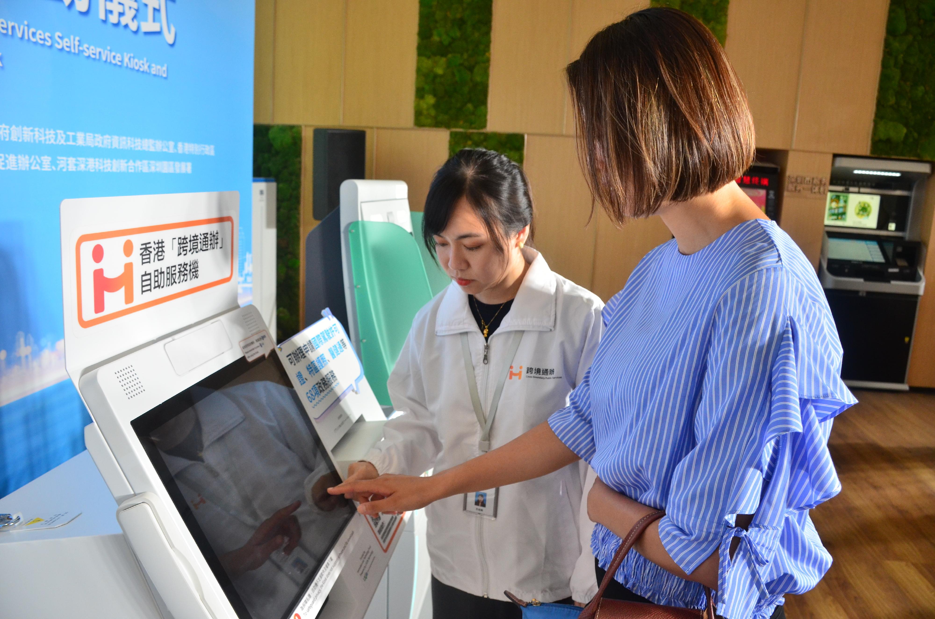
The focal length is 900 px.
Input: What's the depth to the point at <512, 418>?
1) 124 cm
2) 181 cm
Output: 2
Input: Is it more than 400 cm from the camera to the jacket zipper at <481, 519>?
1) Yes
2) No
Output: 2
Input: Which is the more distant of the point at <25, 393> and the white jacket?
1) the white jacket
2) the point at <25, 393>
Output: 2
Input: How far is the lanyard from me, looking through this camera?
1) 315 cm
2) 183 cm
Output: 2
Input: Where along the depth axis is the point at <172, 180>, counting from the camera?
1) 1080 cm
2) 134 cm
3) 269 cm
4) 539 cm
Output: 3
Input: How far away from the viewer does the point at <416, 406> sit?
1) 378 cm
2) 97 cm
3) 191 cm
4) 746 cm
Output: 3
